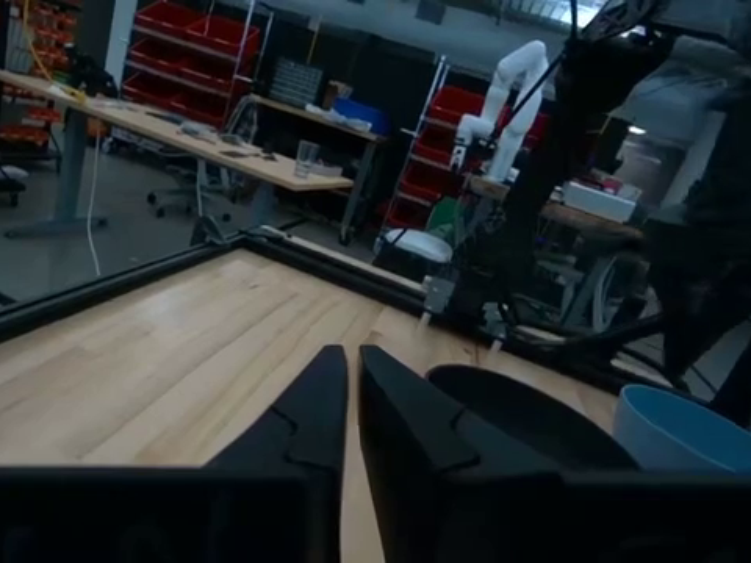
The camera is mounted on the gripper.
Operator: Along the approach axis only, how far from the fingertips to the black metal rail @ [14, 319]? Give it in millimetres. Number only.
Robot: 289
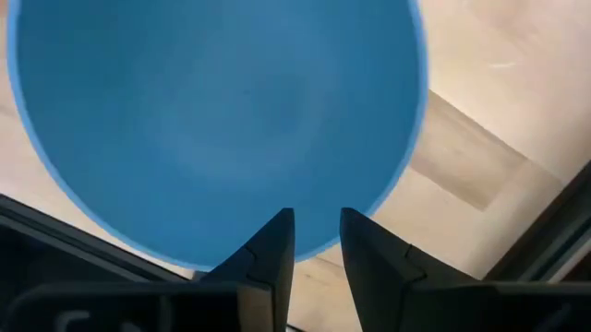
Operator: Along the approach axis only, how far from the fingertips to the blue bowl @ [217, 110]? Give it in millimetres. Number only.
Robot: 77
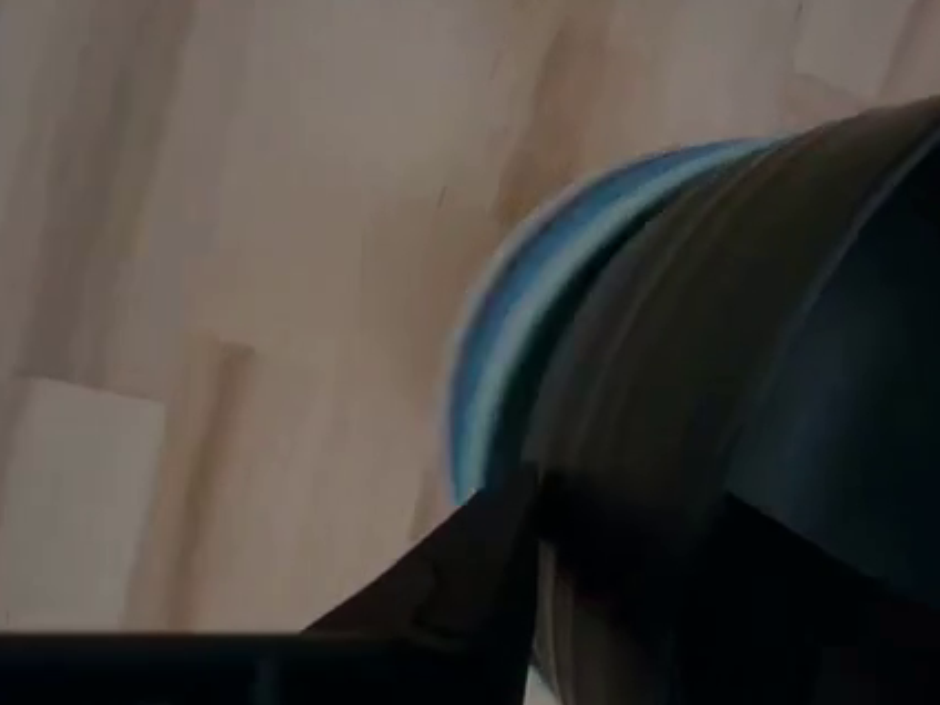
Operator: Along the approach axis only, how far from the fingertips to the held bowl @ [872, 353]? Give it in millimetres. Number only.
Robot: 49
